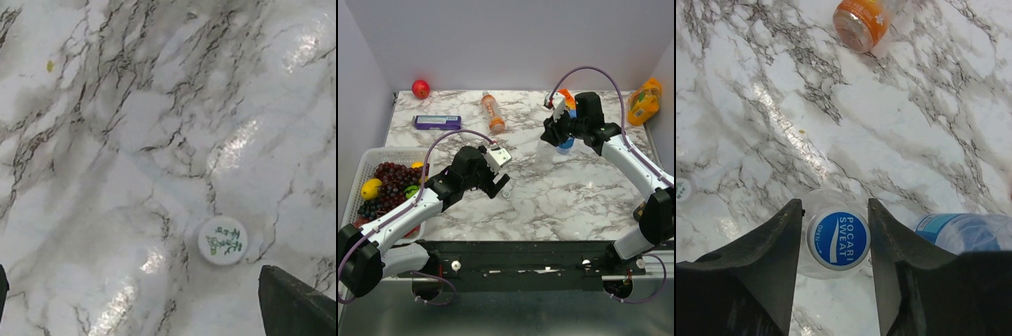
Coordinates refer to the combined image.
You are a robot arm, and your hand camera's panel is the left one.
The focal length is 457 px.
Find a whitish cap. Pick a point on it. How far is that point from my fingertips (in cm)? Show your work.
Where the fingertips would meet: pixel (130, 276), depth ≈ 14.9 cm
Whitish cap: pixel (222, 240), depth ≈ 26.5 cm
Ahead = object depth - fingertip depth = 26.5 - 14.9 = 11.6 cm
Right of the fingertips ≈ 4.9 cm
Down from the fingertips ≈ -0.6 cm
Straight-line distance = √(ahead² + right² + down²) = √(11.6² + 4.9² + (-0.6)²) = 12.6 cm
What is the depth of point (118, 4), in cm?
30.2
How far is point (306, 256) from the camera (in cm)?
26.9
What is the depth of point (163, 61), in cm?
29.3
